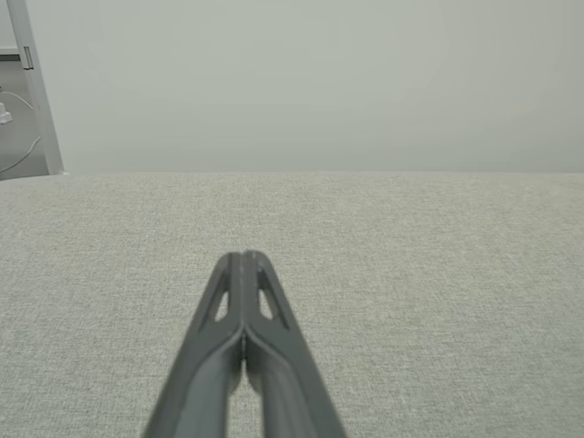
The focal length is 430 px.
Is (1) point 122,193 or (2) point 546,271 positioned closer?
(2) point 546,271

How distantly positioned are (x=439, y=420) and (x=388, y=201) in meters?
0.233

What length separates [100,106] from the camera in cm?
66.7

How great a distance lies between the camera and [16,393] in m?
0.214

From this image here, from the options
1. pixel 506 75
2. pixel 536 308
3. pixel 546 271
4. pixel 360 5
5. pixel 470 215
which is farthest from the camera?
pixel 506 75

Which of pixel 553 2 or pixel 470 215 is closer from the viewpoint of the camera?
pixel 470 215

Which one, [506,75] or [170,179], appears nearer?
[170,179]

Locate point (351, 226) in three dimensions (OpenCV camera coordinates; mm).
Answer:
(50, 6, 377)

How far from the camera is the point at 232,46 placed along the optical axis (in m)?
0.643

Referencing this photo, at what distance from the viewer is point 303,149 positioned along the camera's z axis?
2.428ft

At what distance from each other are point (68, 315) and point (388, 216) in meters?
0.275

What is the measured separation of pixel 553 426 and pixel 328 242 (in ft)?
0.598

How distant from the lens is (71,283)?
0.291 meters

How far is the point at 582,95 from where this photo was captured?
2.434 ft

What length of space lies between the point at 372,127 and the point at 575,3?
1.054ft

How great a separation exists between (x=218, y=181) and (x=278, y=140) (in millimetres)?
291

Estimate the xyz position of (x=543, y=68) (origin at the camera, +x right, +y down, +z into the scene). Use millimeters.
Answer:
(381, -230, 713)

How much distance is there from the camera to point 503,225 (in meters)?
0.396

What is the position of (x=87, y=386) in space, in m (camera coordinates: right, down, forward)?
(-0.115, 0.095, 0.222)

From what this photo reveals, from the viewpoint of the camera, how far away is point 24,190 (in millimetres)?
430

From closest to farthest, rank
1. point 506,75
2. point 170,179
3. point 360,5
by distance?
point 170,179 < point 360,5 < point 506,75

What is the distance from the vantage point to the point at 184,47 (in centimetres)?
63.6
